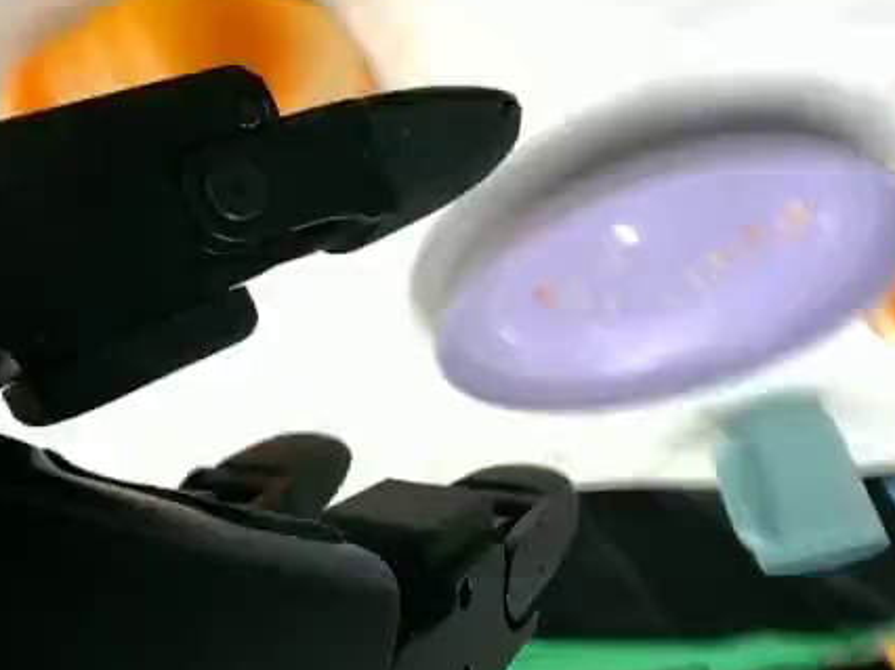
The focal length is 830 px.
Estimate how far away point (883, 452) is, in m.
0.68
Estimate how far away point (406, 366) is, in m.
0.39
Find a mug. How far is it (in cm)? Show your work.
Location: (791, 484)
Endpoints: (727, 516), (851, 459)
Size in pixels = √((851 - 727)² + (516 - 459)²) = 136 px
Real size ≈ 8.7 cm
Distance from the camera = focal length × real size / size in pixels = 830 × 8.7 / 136 = 53.1 cm
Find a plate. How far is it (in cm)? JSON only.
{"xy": [675, 271], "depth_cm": 34.9}
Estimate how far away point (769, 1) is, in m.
0.24
